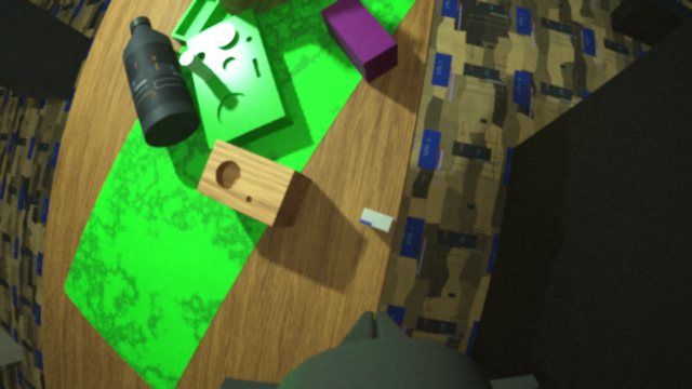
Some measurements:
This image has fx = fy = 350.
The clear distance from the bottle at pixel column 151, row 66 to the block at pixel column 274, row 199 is 2.3 in.
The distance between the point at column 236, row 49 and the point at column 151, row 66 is 3.8 in.
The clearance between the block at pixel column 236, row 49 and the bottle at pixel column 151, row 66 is 0.2 in.
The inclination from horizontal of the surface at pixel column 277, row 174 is 0 degrees.
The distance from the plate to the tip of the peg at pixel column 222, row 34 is 0.3 in.
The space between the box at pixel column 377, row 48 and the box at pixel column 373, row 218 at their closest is 5.3 in.
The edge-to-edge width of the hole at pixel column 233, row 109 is 1.6 in.
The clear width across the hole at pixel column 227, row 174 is 1.0 in.
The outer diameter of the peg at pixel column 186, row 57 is 0.6 in.
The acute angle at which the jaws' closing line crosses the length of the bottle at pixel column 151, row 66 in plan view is 61 degrees.
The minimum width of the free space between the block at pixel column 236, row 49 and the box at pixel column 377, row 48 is 2.8 in.
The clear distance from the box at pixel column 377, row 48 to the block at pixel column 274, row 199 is 4.6 in.
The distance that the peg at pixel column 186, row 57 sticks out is 1.8 in.
